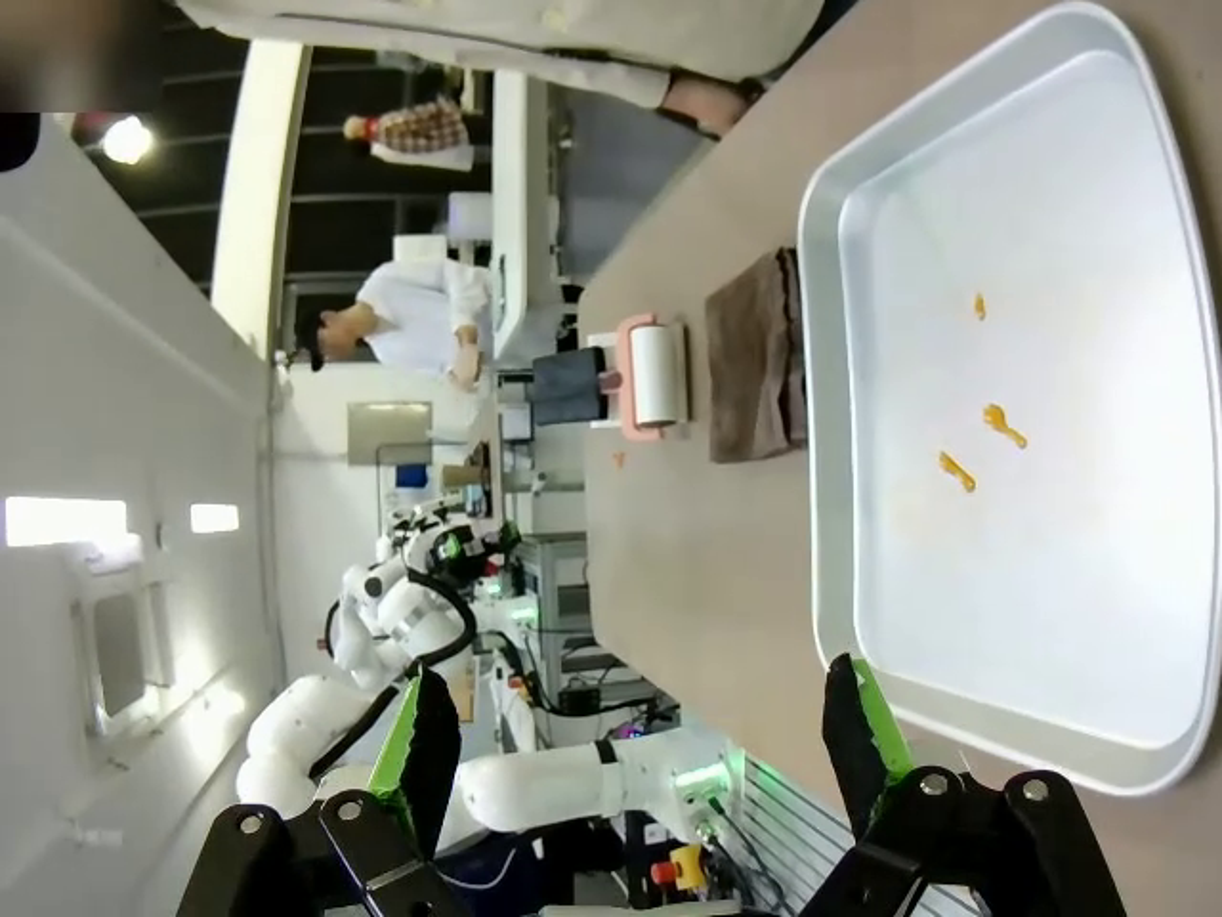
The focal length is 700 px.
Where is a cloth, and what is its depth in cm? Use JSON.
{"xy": [757, 367], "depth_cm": 57.9}
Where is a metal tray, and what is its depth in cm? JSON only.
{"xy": [1033, 612], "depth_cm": 30.6}
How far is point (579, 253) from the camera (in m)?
4.300
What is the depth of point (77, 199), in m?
2.268
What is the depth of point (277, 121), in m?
4.872
